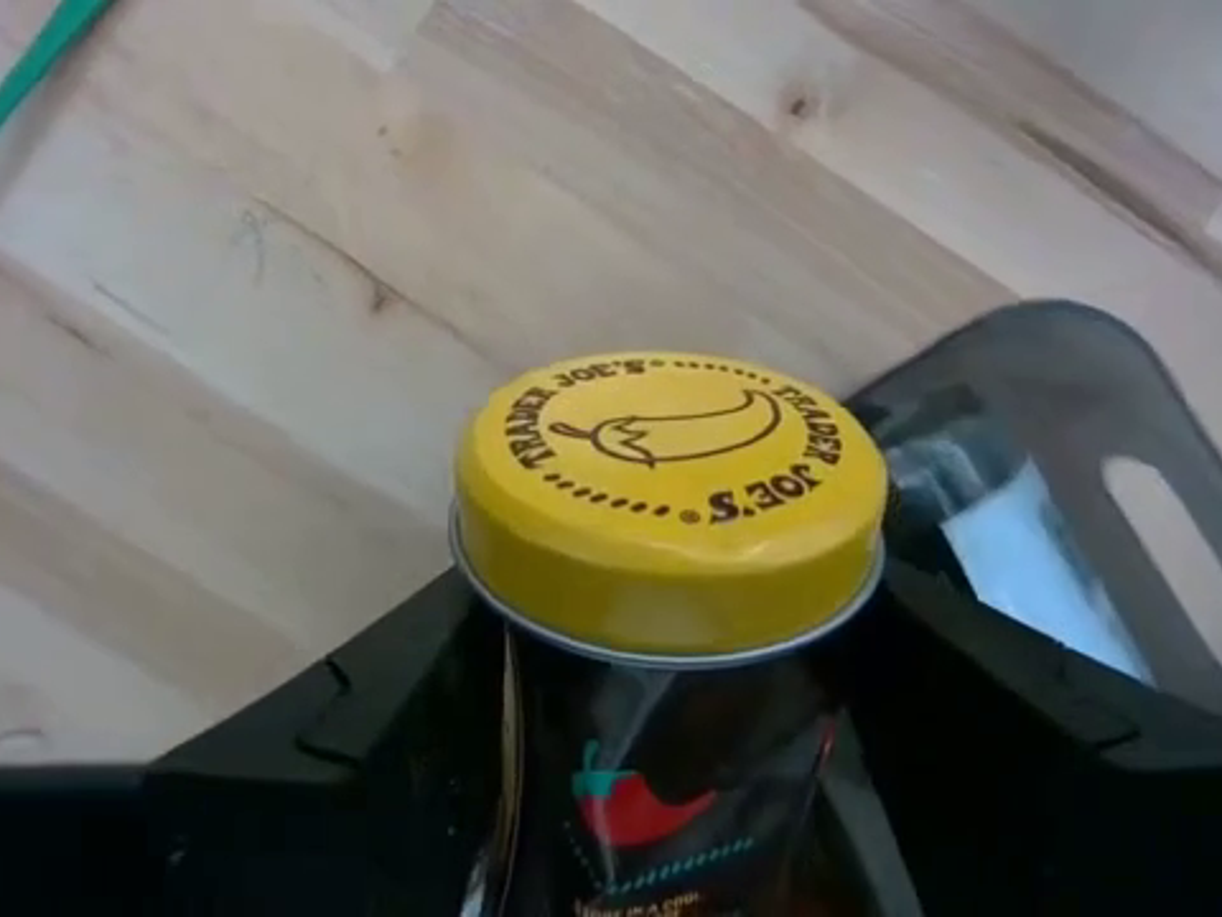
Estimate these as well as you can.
1. camera frame is x right, y down, z forward. where is the yellow lid, in centimeters?
(0.6, 0.3, 8.0)
